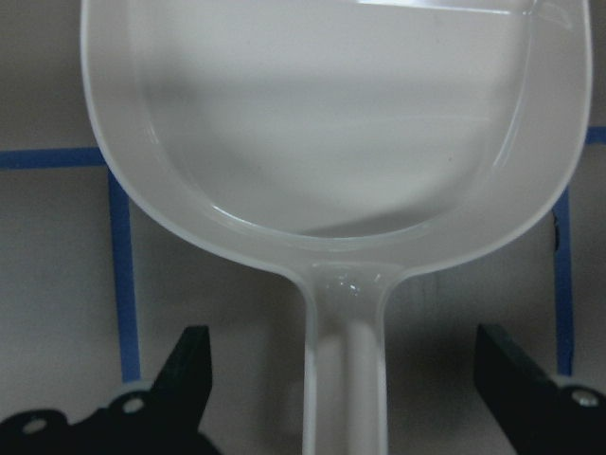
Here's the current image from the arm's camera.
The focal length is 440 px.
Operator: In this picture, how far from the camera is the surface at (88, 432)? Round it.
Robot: 9 cm
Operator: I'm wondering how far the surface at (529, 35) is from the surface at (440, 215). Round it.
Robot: 11 cm
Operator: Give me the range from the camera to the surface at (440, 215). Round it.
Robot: 24 cm
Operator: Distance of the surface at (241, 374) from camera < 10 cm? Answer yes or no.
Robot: no
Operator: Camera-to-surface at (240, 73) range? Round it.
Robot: 23 cm
